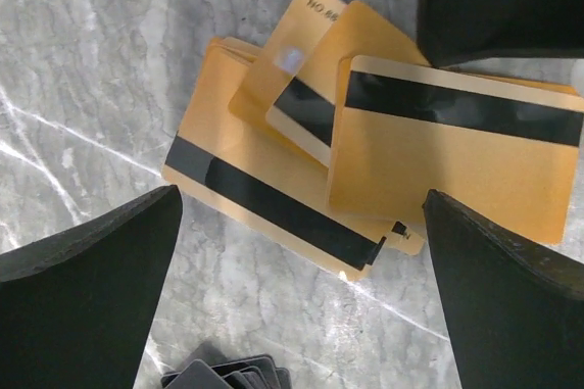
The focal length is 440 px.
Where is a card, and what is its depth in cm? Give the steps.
Pixel: (469, 136)
Edges: (333, 135), (573, 172)
Apparent size = √((573 - 333)² + (172 - 135)²) = 243 px
True size ≈ 8.2 cm
Depth = focal length × true size / apparent size = 440 × 8.2 / 243 = 14.8 cm
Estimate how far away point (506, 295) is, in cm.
8.6
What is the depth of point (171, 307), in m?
0.19
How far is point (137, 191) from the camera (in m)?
0.18
